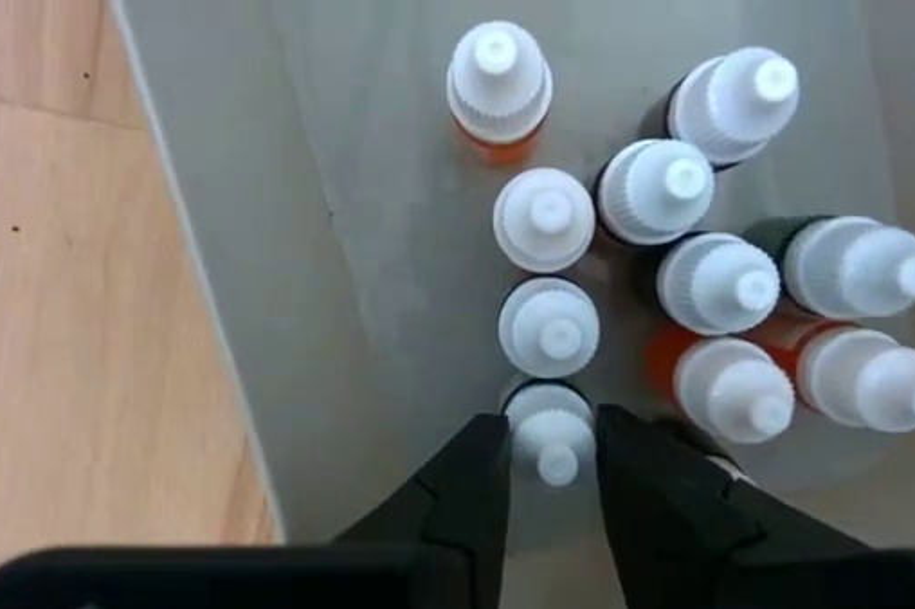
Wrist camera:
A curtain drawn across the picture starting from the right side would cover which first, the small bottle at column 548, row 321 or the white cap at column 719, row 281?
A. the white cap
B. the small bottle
A. the white cap
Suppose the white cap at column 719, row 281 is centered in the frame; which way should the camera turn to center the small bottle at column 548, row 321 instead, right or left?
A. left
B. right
A. left
